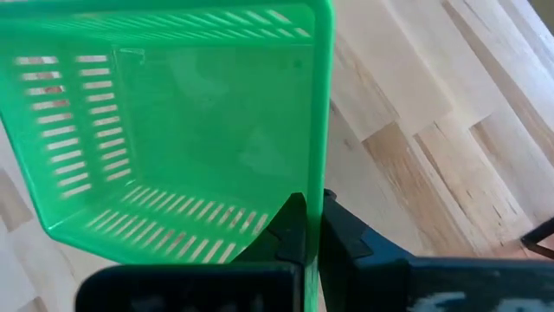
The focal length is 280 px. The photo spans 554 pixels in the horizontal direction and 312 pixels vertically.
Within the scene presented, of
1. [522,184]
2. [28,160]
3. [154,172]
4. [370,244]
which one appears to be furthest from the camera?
[522,184]

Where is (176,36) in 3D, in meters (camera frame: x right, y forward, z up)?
(-0.066, 0.175, 0.076)

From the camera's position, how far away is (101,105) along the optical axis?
0.628 feet

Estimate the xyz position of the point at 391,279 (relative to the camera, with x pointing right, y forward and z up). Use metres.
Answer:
(0.018, 0.045, -0.020)

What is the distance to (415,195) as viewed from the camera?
0.27 m

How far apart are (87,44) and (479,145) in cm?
32.9

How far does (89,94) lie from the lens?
0.603ft

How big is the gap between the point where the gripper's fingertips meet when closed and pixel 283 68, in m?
0.10

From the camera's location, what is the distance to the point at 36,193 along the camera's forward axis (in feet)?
0.53

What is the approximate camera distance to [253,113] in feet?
0.61

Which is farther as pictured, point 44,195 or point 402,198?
point 402,198

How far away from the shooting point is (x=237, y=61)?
17.9cm

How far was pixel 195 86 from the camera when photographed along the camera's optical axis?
0.19 meters

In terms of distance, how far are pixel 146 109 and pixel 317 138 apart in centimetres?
16.6

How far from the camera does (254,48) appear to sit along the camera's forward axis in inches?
6.85

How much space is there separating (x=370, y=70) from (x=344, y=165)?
93 millimetres

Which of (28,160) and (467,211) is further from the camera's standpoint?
(467,211)

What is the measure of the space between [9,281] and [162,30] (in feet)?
1.02

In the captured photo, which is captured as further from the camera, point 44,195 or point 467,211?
point 467,211

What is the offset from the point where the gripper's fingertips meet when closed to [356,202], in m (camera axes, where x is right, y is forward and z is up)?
(0.061, 0.159, -0.024)

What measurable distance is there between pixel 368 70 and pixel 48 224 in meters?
0.28

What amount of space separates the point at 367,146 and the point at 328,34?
0.673ft

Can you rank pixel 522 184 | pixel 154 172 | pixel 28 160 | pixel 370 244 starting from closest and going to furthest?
pixel 370 244, pixel 28 160, pixel 154 172, pixel 522 184

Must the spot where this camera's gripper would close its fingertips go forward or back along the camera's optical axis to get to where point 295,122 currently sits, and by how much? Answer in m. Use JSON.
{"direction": "forward", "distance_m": 0.070}

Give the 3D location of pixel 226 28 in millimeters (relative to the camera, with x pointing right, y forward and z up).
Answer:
(-31, 155, 72)

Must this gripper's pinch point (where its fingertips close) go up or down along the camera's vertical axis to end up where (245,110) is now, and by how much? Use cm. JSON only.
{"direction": "up", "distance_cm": 5.0}

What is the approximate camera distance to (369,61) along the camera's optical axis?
26.7 cm
